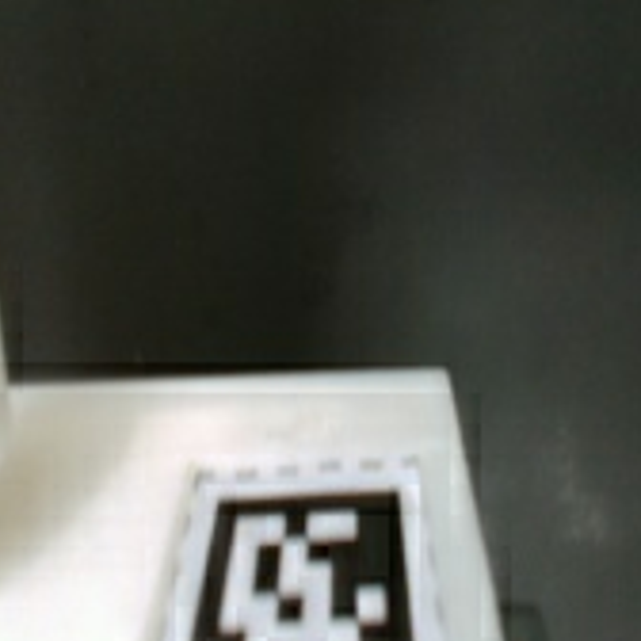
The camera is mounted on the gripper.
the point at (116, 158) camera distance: 0.127 m
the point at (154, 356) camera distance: 0.136 m
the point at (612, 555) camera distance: 0.145 m
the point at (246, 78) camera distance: 0.123 m
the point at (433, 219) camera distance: 0.129 m
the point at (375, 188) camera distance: 0.128 m
